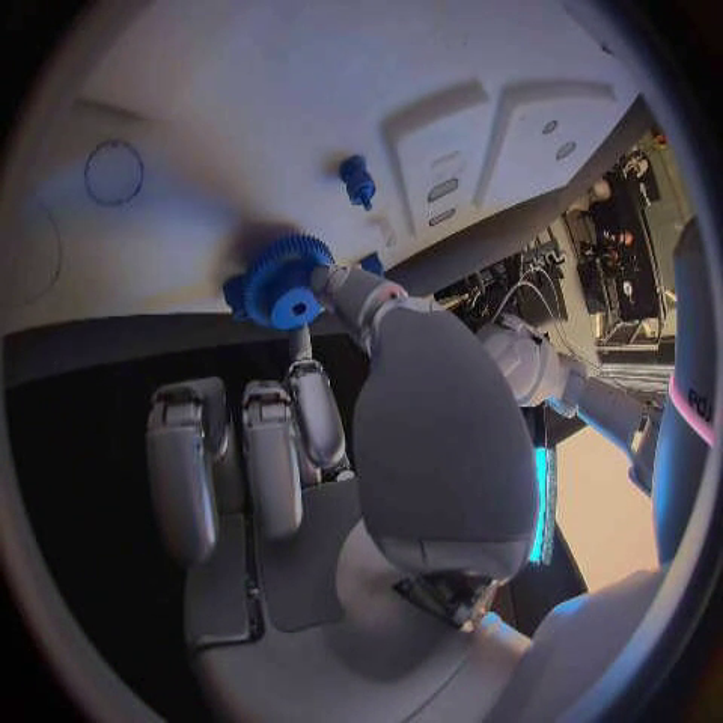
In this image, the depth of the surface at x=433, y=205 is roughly 0.127 meters.
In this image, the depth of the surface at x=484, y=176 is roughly 0.108 meters.
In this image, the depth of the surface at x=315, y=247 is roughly 0.115 meters.
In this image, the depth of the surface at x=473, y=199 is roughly 0.139 meters.
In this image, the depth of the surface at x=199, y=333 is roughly 0.173 meters.
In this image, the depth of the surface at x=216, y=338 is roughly 0.207 meters.
